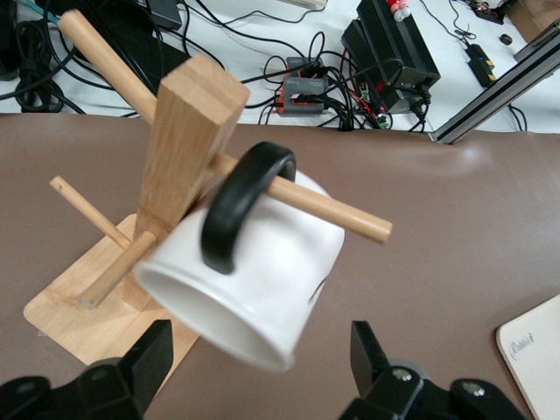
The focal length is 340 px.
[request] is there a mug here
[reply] Yes
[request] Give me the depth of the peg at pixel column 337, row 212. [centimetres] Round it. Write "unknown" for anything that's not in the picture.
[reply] 14 cm
